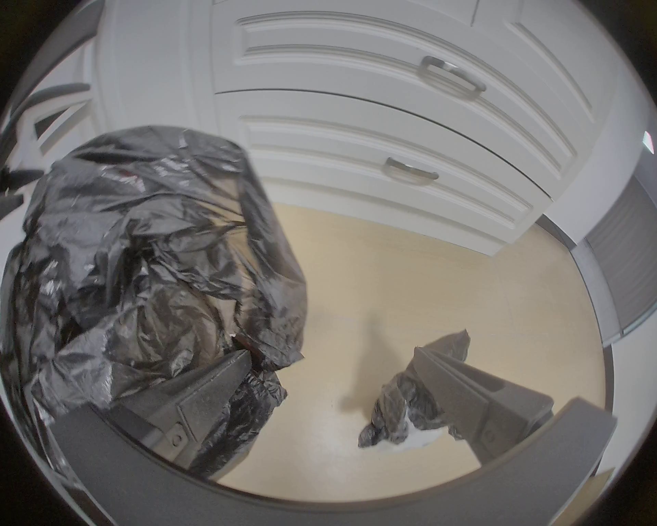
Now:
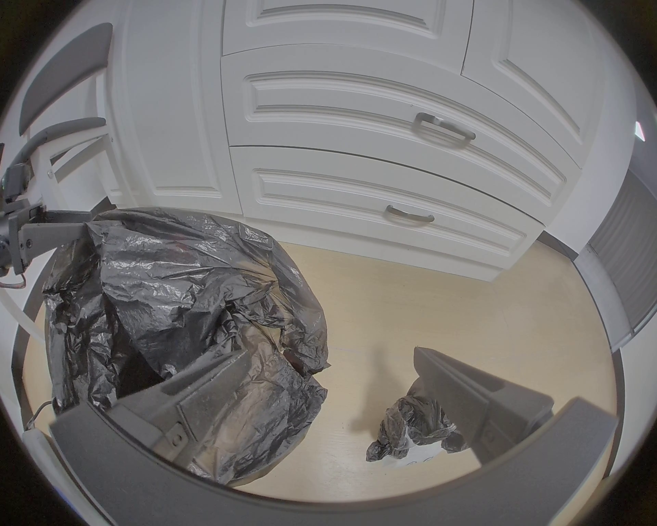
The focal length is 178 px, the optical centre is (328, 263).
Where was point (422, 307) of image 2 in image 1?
[421, 275]
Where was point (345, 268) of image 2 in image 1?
[339, 229]
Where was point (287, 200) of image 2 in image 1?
[277, 151]
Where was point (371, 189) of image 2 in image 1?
[370, 138]
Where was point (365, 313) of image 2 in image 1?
[360, 277]
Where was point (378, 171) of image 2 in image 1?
[379, 117]
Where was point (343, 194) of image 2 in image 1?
[339, 143]
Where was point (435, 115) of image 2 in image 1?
[444, 61]
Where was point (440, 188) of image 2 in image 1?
[447, 142]
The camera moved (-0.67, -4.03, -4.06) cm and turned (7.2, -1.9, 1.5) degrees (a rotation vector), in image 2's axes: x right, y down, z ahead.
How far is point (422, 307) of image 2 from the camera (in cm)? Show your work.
Same point in image 1: (421, 275)
Lens distortion: too large to triangulate
Estimated depth ≈ 40.0 cm
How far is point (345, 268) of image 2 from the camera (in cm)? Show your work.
Same point in image 1: (339, 229)
Lens distortion: small
Without the rotation = (339, 229) rotated by (-7.2, 1.9, -1.5) degrees = (344, 251)
Disparity in y = 251 − 268 = -17 px
Pixels from centre = 251 − 263 = -12 px
Depth = (focal length × move down − pixels from centre × move ahead) / disparity = (178 × (-4.03) − (-12) × (-4.06)) / (-17) = (-717.34 − 48.72) / (-17) = -766.06 / (-17) = 45.1 cm
